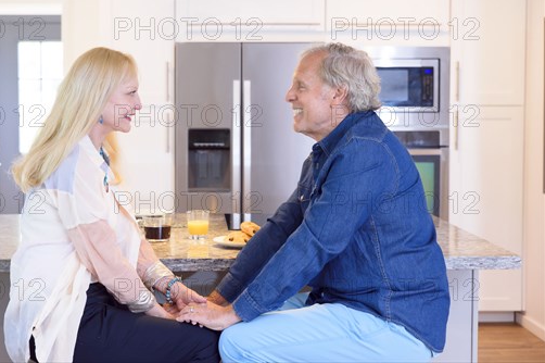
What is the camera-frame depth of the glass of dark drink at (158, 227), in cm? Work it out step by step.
Edges: (142, 227), (171, 227)
Real size across the view ≈ 9.2 cm
Size in the image = 171 - 142 = 29 px
Focal length ≈ 720 px
Distance = focal length · real size / size in the image = 720 · 9.2 / 29 = 228.4 cm
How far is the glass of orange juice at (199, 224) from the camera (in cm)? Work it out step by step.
Edges: (198, 209), (198, 239)
Real size across the view ≈ 9.3 cm
Size in the image = 239 - 209 = 30 px
Distance = focal length · real size / size in the image = 720 · 9.3 / 30 = 223.2 cm
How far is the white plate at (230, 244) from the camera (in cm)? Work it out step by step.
Edges: (213, 237), (241, 247)
Real size across the view ≈ 8.8 cm
Size in the image = √((241 - 213)² + (247 - 237)²) = 30 px
Distance = focal length · real size / size in the image = 720 · 8.8 / 30 = 211.2 cm
